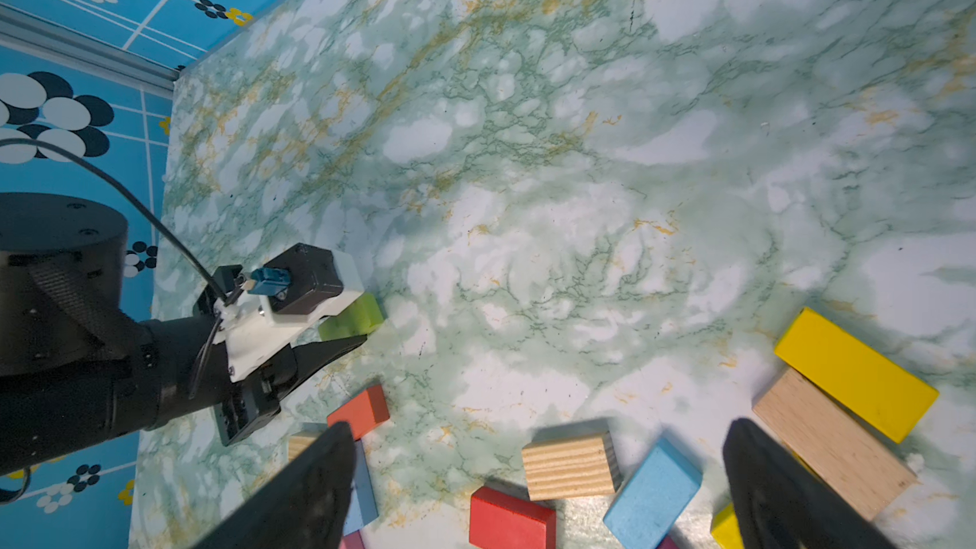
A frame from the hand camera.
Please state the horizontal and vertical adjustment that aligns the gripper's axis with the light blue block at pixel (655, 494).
right by 0.068 metres, then down by 0.131 metres
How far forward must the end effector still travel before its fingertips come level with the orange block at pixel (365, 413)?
0.151 metres
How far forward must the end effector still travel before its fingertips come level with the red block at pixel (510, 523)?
0.076 metres
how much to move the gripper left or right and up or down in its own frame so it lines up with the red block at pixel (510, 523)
left by 0.014 metres, then down by 0.181 metres
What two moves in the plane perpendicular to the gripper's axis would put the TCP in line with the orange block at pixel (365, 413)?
left by 0.135 metres, then down by 0.180 metres
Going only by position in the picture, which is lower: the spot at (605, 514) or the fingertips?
the spot at (605, 514)
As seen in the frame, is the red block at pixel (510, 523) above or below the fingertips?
below
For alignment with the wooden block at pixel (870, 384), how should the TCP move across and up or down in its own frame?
right by 0.155 metres, then down by 0.053 metres
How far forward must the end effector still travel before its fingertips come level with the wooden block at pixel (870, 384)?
0.066 metres
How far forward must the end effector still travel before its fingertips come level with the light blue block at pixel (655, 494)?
0.065 metres
